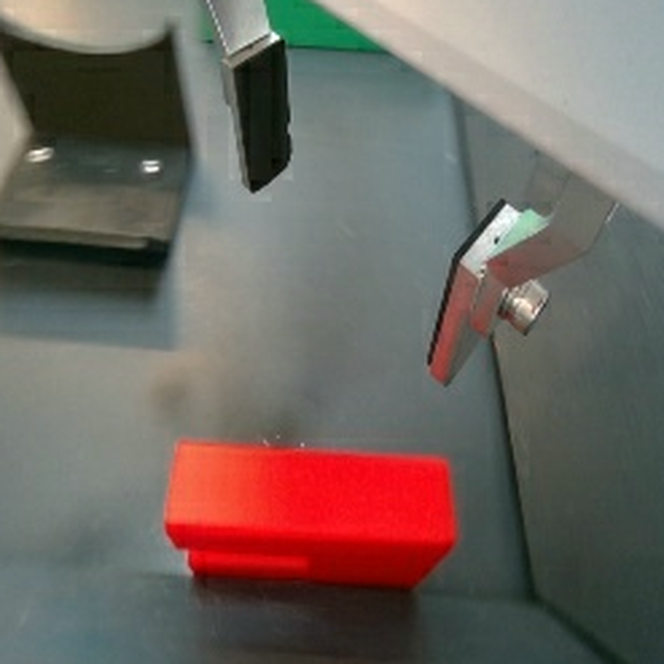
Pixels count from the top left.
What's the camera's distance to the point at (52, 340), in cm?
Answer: about 23.8 centimeters
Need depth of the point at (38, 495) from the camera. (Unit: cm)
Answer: about 20.1 centimeters
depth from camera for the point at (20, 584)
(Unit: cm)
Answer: about 17.0 centimeters
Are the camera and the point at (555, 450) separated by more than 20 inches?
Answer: no
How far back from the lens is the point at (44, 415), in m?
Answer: about 0.218 meters
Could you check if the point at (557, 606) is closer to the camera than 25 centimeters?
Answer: yes
